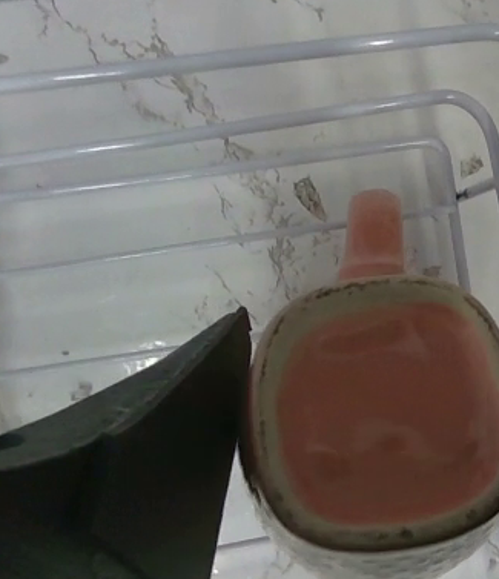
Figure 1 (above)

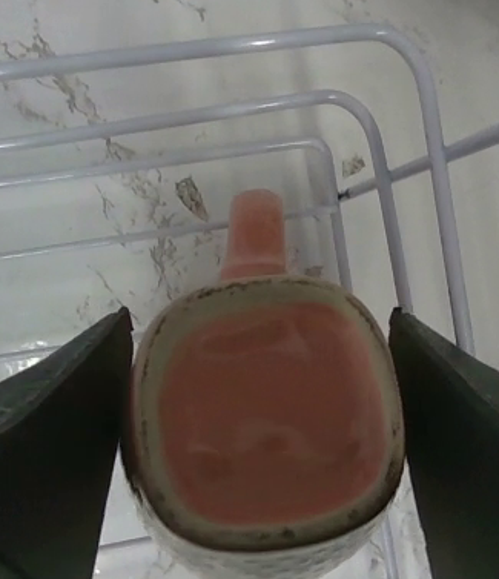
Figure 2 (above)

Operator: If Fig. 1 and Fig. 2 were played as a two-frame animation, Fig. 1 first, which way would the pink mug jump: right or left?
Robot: Left
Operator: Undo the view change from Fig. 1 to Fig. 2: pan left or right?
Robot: Left
